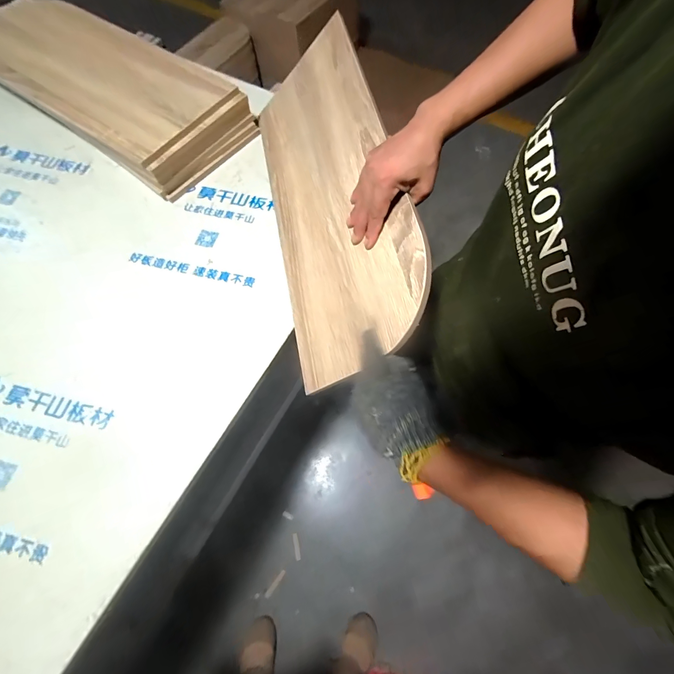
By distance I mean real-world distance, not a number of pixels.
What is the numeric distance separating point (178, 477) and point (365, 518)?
868mm

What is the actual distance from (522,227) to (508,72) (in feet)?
0.700

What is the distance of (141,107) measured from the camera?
1.870 ft

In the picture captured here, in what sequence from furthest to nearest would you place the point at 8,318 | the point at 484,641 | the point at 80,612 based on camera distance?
the point at 484,641 > the point at 8,318 > the point at 80,612

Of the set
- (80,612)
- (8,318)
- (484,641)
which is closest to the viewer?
(80,612)

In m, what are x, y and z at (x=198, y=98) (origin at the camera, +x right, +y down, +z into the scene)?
(-0.246, -0.428, 0.585)

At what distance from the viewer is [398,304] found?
0.380m

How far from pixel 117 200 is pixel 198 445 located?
483mm

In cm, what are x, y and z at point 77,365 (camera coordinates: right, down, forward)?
(-39.3, 4.2, 51.7)

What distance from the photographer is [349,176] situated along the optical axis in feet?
1.551

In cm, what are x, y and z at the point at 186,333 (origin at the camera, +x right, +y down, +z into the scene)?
(-23.4, -0.8, 52.3)

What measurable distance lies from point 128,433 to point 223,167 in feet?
1.638

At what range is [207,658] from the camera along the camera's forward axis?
1002 mm

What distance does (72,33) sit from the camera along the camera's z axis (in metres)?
0.655

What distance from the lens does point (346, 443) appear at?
1.219m

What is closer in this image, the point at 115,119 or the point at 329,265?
the point at 329,265

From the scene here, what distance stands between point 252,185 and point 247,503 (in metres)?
1.013

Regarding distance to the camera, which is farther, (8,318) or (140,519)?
(8,318)

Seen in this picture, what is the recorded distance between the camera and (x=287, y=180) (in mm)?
572

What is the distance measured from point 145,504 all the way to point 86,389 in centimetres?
19.2

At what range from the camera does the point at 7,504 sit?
450 millimetres

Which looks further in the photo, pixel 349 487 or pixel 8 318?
pixel 349 487

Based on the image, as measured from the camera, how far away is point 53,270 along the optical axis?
22.79 inches
